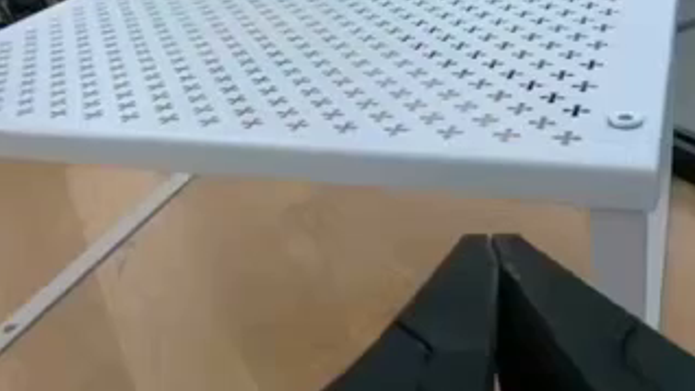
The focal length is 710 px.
> depth of the white shelf at (331, 51)
Measured from the camera, the white shelf at (331, 51) is 0.263 m away.
> Can you tell if pixel (158, 143) is more than 0.5 m away from the camera?
nope
> Given pixel (55, 357) and pixel (296, 31), return the one farther from the camera.
For pixel (55, 357) versus pixel (296, 31), the deeper object is pixel (55, 357).
